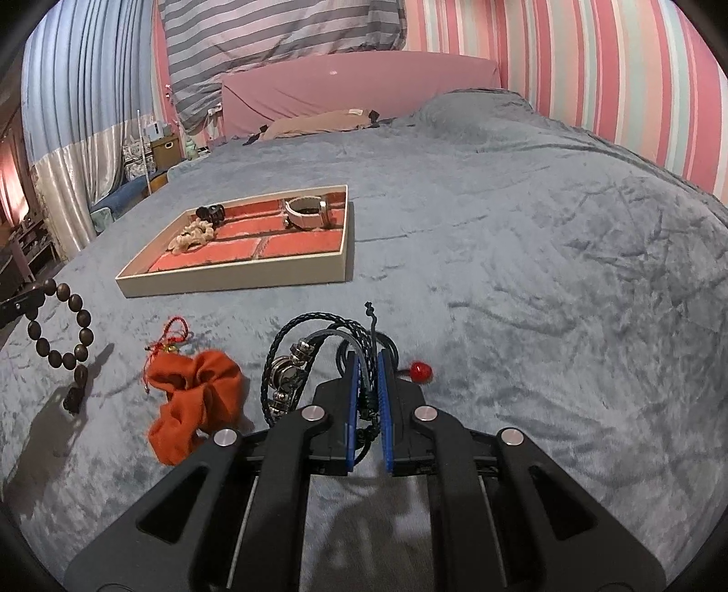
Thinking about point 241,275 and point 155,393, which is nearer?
point 155,393

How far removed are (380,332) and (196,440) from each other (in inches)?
6.45

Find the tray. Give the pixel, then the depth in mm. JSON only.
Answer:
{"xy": [237, 276], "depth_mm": 280}

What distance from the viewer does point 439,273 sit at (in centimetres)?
29.2

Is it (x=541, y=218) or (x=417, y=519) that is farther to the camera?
(x=541, y=218)

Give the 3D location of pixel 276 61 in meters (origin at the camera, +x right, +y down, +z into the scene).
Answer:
(-0.612, -1.592, 1.411)

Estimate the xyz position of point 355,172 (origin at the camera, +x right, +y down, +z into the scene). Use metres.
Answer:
(-0.020, -0.284, 0.640)

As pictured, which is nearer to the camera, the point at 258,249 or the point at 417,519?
the point at 417,519

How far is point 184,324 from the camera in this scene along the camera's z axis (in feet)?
0.747

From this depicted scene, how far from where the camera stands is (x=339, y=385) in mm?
92

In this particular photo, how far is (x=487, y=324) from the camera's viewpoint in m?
0.229

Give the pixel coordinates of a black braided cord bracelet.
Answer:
[291, 364]

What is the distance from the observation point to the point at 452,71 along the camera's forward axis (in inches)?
55.24

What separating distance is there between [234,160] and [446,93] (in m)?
1.314

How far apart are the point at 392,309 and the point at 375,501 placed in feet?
0.539

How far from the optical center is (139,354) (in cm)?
21.4

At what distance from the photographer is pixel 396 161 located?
2.327 ft

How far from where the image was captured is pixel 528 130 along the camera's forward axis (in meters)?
0.581

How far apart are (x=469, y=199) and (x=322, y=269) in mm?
317

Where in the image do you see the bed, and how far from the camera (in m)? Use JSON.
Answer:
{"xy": [546, 273], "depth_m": 0.269}

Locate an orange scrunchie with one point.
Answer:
[196, 387]

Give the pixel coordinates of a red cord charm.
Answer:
[171, 339]
